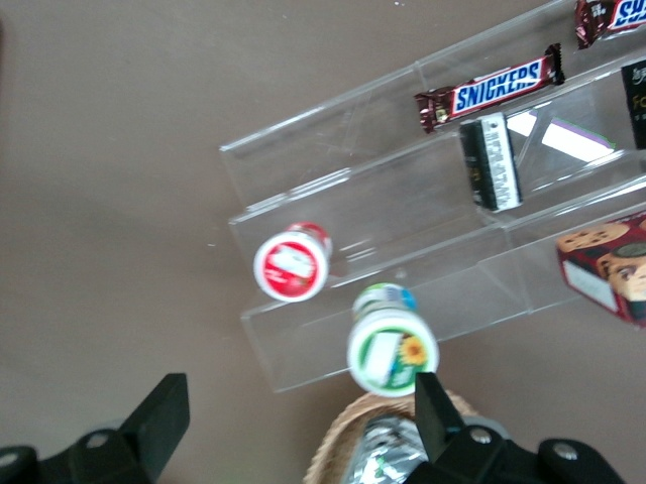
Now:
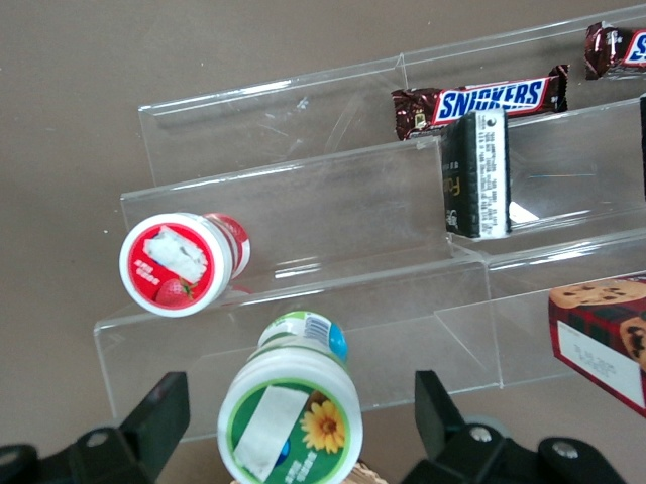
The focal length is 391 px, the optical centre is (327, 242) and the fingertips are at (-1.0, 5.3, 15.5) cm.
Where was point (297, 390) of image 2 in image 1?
[392, 333]
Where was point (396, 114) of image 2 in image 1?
[420, 113]
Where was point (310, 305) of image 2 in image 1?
[383, 277]
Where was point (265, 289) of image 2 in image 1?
[349, 271]
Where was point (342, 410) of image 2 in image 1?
[422, 340]
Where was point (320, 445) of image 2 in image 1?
[411, 362]
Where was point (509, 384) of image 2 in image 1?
[535, 310]
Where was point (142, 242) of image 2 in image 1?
[269, 257]
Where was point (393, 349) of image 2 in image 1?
[447, 298]
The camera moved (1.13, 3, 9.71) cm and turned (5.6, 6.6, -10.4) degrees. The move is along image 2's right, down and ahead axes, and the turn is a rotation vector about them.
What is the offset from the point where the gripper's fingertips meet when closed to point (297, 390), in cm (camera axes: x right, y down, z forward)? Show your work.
Same point in image 1: (392, 333)
Lens distortion: small
With the camera's turn undone = (392, 333) rotated by (-5.6, -6.6, 10.4) degrees = (327, 380)
Shift in x = 327 - 297 = 30 px
Pixels from centre = 327 - 327 = 0 px
Depth = (focal length * move right - pixels from centre * move ahead) / shift = (391 * 1.13 - 0 * 9.71) / 30 = (441.83 - 0) / 30 = 441.83 / 30 = 14.7 cm
Right of the camera = (x - centre x) * depth / focal length = (297 - 327) * 14.7 / 391 = -1.1 cm
Down from the camera = (y - centre y) * depth / focal length = (390 - 242) * 14.7 / 391 = 5.6 cm
From the fingertips = (right, down, depth) - fingertips = (-1.1, 5.6, 14.7) - (-1.0, 5.3, 15.5) = (-0.1, 0.3, -0.8) cm
If I closed now, would that point be between the fingertips? yes
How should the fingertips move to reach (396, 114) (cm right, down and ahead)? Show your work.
Same point in image 1: (420, 113)
Lens distortion: small
With the camera's turn undone = (420, 113) rotated by (-5.6, -6.6, 10.4) degrees = (389, 170)
Shift in y = 170 - 114 = 56 px
Pixels from centre = 170 - 242 = -72 px
Depth = (focal length * move down - pixels from centre * move ahead) / shift = (391 * 3 - (-72) * 9.71) / 56 = (1173 - (-699.12)) / 56 = 1872.12 / 56 = 33.4 cm
Right of the camera = (x - centre x) * depth / focal length = (396 - 327) * 33.4 / 391 = 5.9 cm
Down from the camera = (y - centre y) * depth / focal length = (114 - 242) * 33.4 / 391 = -10.9 cm
From the fingertips = (right, down, depth) - fingertips = (5.9, -10.9, 33.4) - (-1.0, 5.3, 15.5) = (6.9, -16.2, 17.9) cm
If I closed now, would that point be between the fingertips? no
